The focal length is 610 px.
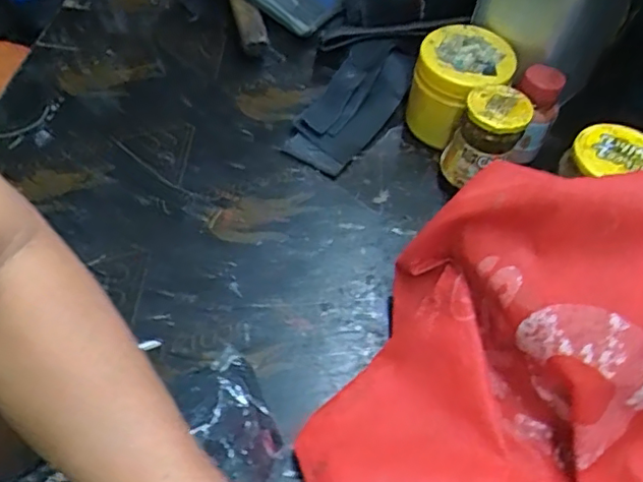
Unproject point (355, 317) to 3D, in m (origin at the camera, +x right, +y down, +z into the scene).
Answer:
(0.029, 0.065, 0.517)

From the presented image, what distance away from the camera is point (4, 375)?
296 mm

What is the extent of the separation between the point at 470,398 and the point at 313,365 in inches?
4.99

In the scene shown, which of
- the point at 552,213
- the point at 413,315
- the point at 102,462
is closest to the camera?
the point at 102,462

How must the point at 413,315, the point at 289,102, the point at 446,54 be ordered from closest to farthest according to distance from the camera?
1. the point at 413,315
2. the point at 446,54
3. the point at 289,102

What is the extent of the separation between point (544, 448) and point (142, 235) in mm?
371

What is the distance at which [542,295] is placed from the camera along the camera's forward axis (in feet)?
1.296

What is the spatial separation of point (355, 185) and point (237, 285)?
16.4 centimetres

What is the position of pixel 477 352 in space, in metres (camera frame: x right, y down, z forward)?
(0.109, 0.078, 0.429)

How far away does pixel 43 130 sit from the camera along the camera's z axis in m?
0.628

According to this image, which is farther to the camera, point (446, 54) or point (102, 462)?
point (446, 54)

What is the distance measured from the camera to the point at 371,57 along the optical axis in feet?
2.205

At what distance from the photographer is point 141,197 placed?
0.577 metres

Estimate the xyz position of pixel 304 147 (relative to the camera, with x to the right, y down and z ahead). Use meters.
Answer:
(-0.017, -0.096, 0.632)

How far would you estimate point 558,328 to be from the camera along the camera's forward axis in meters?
0.381

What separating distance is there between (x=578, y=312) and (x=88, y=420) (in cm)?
28.3

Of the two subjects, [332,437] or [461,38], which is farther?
[461,38]

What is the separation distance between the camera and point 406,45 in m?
0.667

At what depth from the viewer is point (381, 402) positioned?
1.458 feet

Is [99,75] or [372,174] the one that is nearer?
[372,174]

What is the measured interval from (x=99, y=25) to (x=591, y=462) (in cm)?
71.7

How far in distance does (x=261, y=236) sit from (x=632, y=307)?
1.033 feet

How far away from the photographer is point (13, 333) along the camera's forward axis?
11.55 inches
